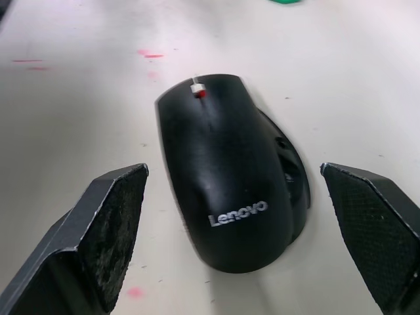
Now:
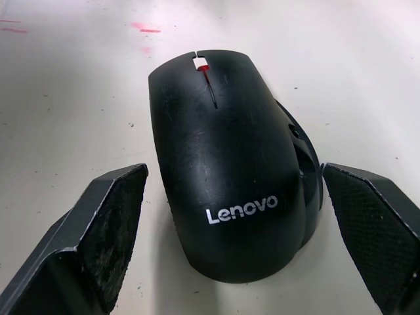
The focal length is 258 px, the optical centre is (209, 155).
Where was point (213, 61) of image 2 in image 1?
[208, 87]
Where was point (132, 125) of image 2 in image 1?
[144, 145]
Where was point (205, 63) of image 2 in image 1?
[201, 90]
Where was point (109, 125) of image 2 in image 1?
[124, 147]
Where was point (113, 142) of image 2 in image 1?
[129, 162]
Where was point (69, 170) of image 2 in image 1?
hidden
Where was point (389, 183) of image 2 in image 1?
on the gripper
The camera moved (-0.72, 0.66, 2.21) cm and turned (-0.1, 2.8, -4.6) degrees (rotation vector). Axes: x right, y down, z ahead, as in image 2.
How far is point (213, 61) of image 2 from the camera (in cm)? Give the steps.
Same point in image 1: (208, 87)
Lens distortion: small
Without the rotation = (208, 87) rotated by (0.1, -2.8, 4.6) degrees = (201, 86)
Shift in y = 86 - 61 = 25 px
Pixels from centre = 86 - 155 = -69 px
Depth = (focal length * move down - pixels from centre * move ahead) / shift = (258 * 0.66 - (-69) * 2.21) / 25 = (170.28 - (-152.49)) / 25 = 322.77 / 25 = 12.9 cm
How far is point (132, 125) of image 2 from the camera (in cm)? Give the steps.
Same point in image 1: (144, 145)
Lens distortion: small
Without the rotation = (144, 145) rotated by (0.1, -2.8, 4.6) degrees = (131, 139)
Shift in y = 139 - 125 = 14 px
Pixels from centre = 139 - 155 = -16 px
Depth = (focal length * move down - pixels from centre * move ahead) / shift = (258 * 0.66 - (-16) * 2.21) / 14 = (170.28 - (-35.36)) / 14 = 205.64 / 14 = 14.7 cm
